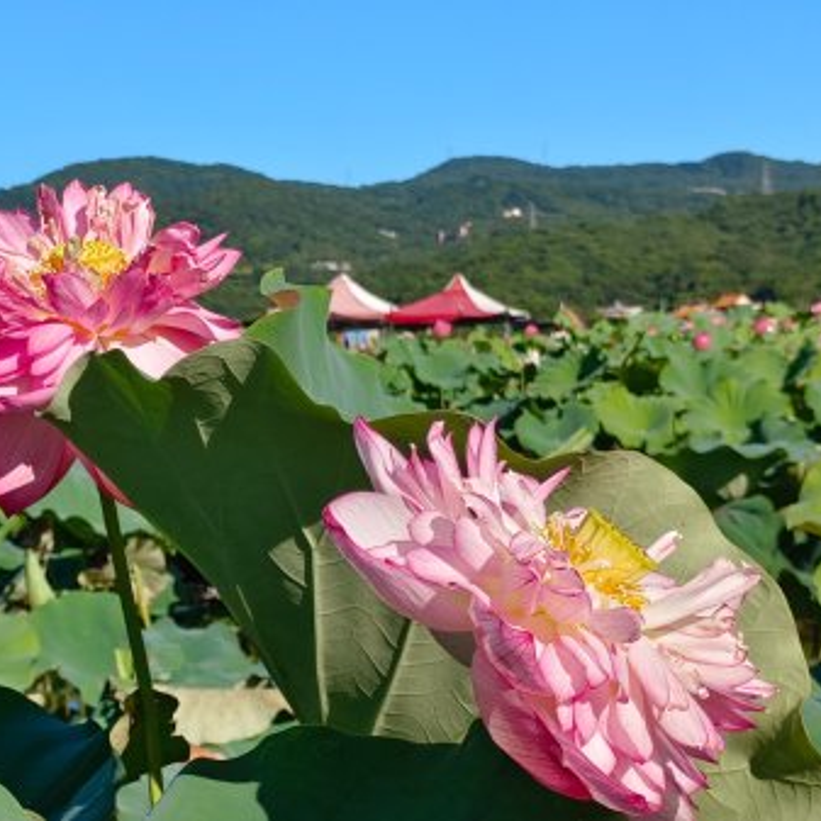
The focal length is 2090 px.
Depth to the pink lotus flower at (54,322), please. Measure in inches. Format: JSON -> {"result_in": 46.4}
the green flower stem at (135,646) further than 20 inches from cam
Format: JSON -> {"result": true}
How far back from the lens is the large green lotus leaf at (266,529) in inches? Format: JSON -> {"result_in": 44.8}
